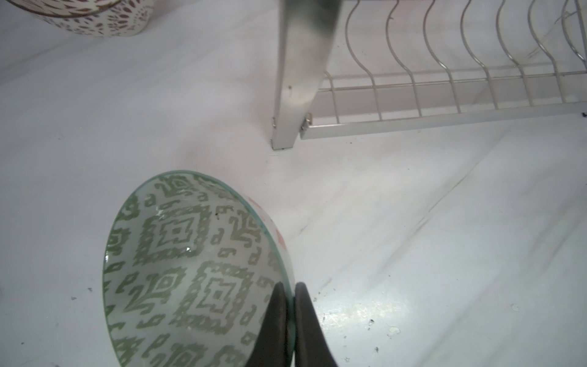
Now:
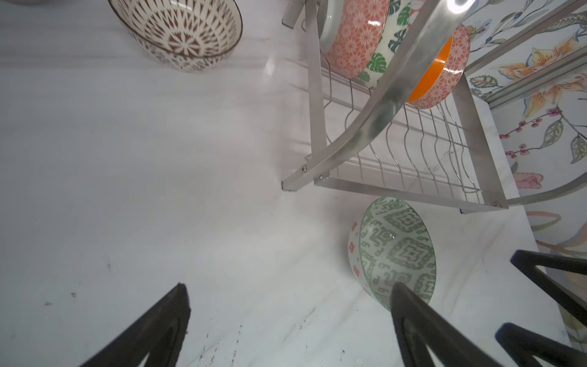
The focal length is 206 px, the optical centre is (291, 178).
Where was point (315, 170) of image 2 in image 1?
[285, 122]
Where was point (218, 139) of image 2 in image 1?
[184, 108]
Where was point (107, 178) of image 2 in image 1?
[86, 182]
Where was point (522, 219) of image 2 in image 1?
out of view
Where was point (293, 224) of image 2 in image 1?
[292, 189]
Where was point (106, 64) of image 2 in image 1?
[50, 59]
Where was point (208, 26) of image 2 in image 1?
out of view
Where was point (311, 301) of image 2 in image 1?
[326, 271]
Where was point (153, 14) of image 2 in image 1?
out of view
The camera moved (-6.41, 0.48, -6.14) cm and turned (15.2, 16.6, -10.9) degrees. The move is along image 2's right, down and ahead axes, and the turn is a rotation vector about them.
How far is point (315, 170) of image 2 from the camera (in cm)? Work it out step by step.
Same point in image 1: (285, 122)
Lens distortion: small
With the camera's turn undone = (285, 122) rotated by (-15.2, -16.6, 10.9) degrees = (230, 171)
Parallax in x = 230 - 315 = -85 px
Pixels from centre = 230 - 291 = -61 px
Depth = (focal length * move right - pixels from centre * move ahead) / parallax = (206 * (-6.41) - (-61) * (-6.14)) / (-85) = (-1320.46 - 374.54) / (-85) = -1695 / (-85) = 19.9 cm
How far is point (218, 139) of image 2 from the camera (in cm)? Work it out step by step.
Same point in image 1: (184, 108)
Lens distortion: small
With the camera's turn undone = (184, 108) rotated by (-15.2, -16.6, 10.9) degrees = (118, 130)
Parallax in x = 118 - 218 = -100 px
Pixels from centre = 118 - 291 = -173 px
Depth = (focal length * move right - pixels from centre * move ahead) / parallax = (206 * (-6.41) - (-173) * (-6.14)) / (-100) = (-1320.46 - 1062.22) / (-100) = -2382.68 / (-100) = 23.8 cm
